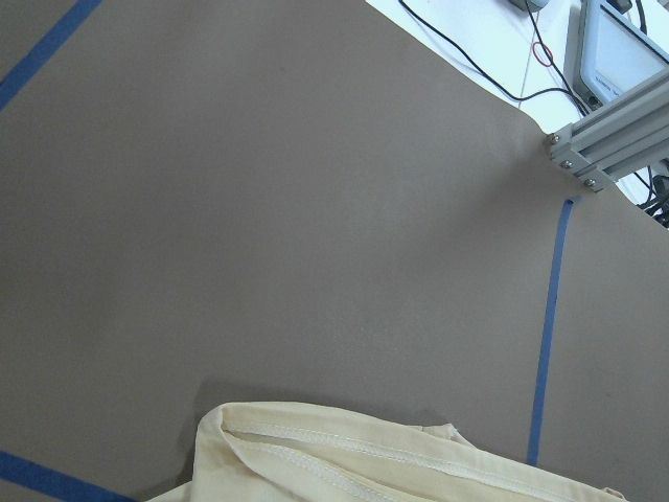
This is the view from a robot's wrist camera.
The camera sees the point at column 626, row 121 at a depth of 40 cm.
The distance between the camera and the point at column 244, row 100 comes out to 33 cm.
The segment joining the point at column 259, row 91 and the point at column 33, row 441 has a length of 24 cm.
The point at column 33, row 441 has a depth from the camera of 22 cm.
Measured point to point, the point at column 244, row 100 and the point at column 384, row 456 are 24 cm apart.
